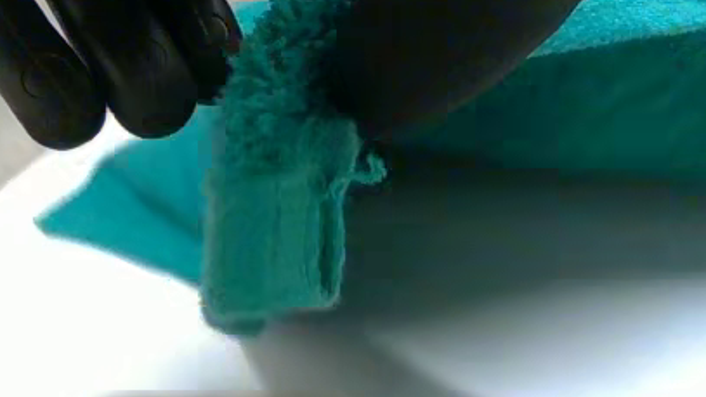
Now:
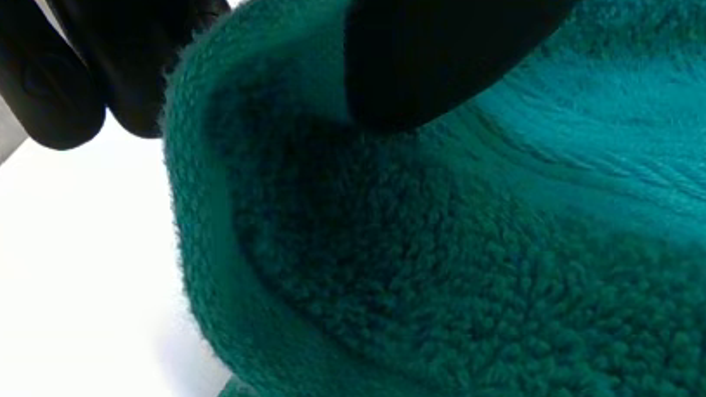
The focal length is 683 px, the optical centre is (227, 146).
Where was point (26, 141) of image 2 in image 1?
[16, 179]
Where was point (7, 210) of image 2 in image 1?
out of view
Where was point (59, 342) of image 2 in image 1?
out of view
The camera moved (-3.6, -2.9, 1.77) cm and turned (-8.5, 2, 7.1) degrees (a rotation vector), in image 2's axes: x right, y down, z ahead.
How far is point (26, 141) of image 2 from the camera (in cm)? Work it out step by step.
Match in image 1: (16, 179)
Lens distortion: small
With the camera's turn undone = (16, 179) rotated by (8.5, -2, -7.1) degrees = (-11, 105)
Shift in x = -11 - 26 = -37 px
Pixels from centre = -11 - 227 = -238 px
Depth = (focal length · move right - pixels from centre · move ahead) / shift = (683 · (-3.6) - (-238) · 1.77) / (-37) = (-2458.8 - (-421.26)) / (-37) = -2037.54 / (-37) = 55.1 cm
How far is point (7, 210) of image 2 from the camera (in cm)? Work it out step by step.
Match in image 1: out of view, so can't triangulate
Depth ≈ 48.8 cm
